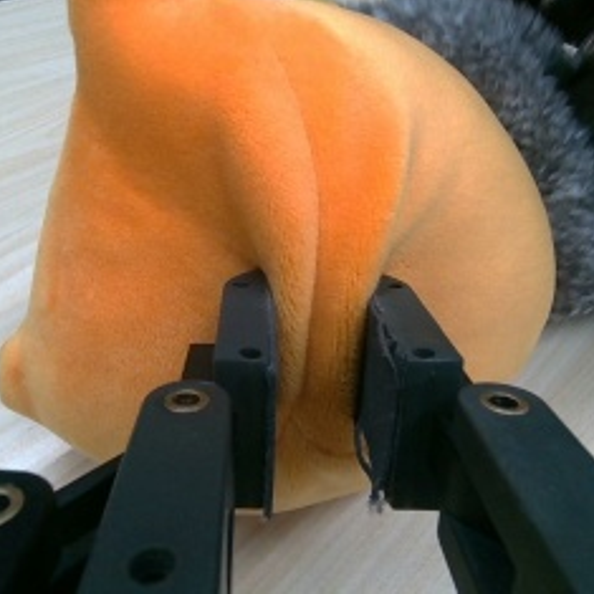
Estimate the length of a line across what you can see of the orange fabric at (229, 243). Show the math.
Physical size ≈ 11.5 cm
Opposite edges: (50, 209), (548, 305)
Size in pixels = √((548 - 50)² + (305 - 209)²) = 507 px
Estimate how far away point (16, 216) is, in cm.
23.3
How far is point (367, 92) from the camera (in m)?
0.10
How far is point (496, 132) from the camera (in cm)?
11.7
